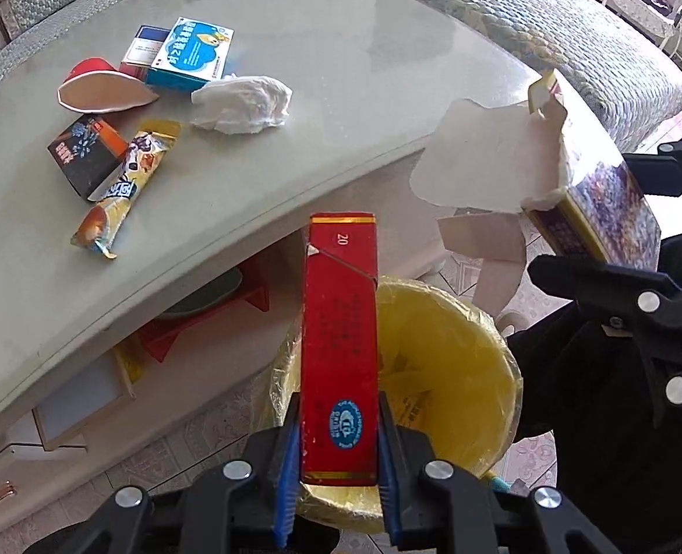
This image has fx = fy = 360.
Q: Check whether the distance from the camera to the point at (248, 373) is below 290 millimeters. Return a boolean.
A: False
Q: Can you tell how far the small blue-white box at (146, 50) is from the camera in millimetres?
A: Approximately 244 millimeters
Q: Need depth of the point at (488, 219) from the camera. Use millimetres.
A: Approximately 123 millimeters
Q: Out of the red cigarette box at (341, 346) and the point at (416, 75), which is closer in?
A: The red cigarette box at (341, 346)
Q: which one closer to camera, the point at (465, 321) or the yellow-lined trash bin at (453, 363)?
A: The point at (465, 321)
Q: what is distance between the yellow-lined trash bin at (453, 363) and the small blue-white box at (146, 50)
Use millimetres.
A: Approximately 488 millimeters
